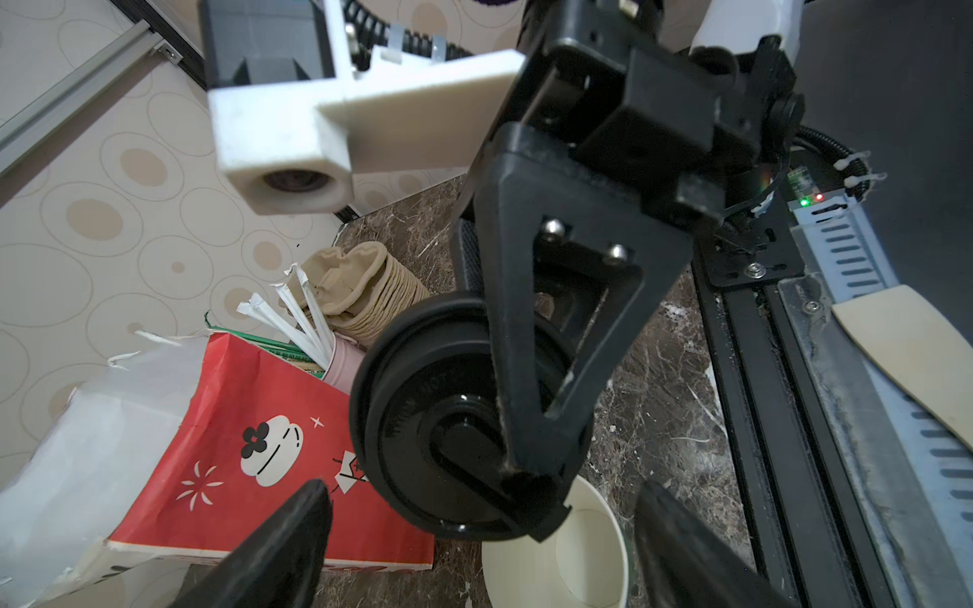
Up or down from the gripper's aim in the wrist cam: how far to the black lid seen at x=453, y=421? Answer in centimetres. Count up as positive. 0.7
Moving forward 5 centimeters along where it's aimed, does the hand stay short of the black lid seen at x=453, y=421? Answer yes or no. no
